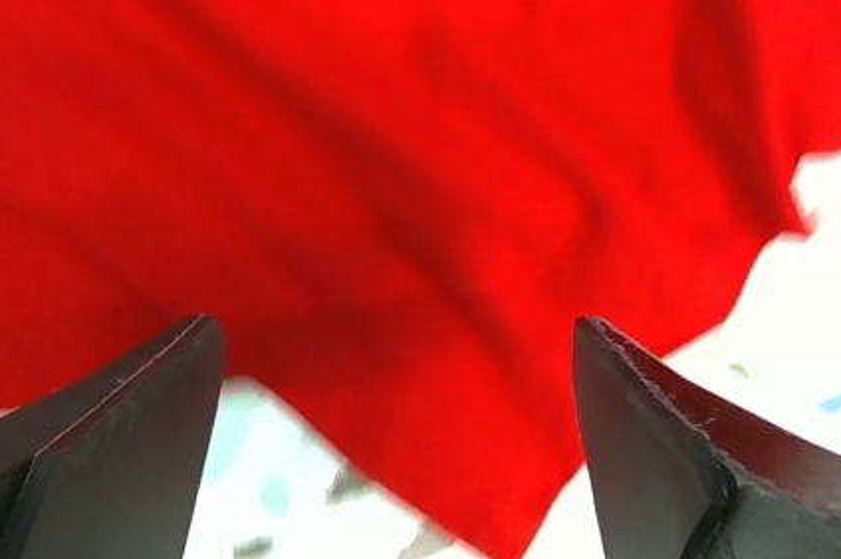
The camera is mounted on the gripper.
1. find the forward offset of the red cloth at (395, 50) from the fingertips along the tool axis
That'd be 0.061 m.
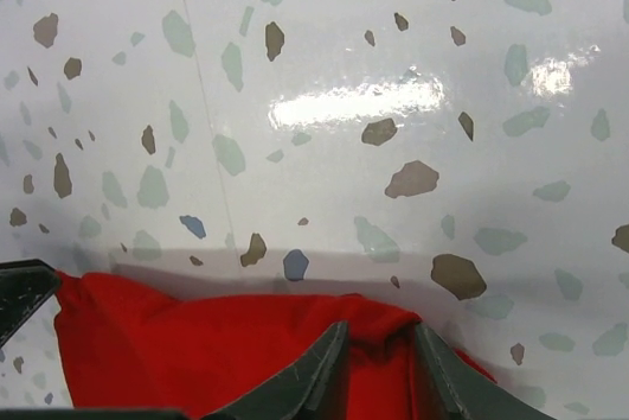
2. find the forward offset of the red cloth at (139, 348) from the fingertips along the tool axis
That'd be 0.035 m.
